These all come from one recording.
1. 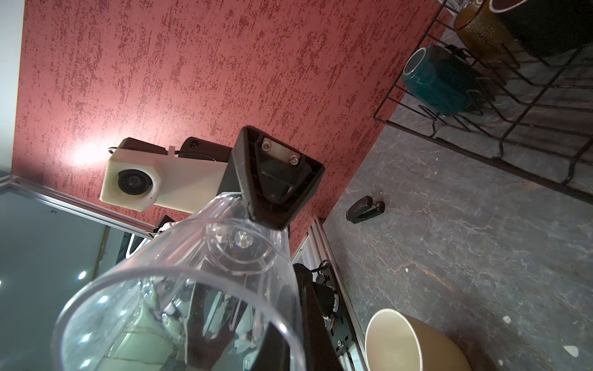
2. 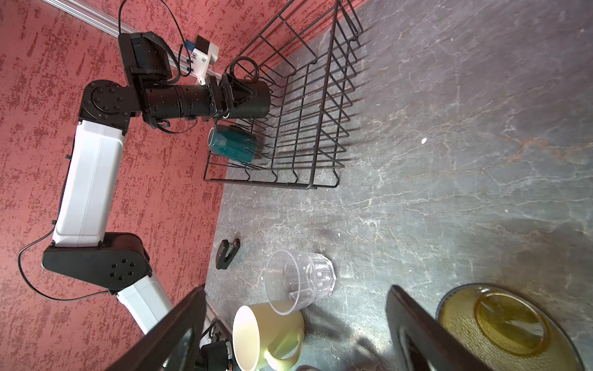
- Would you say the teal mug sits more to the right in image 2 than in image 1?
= no
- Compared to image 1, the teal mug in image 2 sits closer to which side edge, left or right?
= left
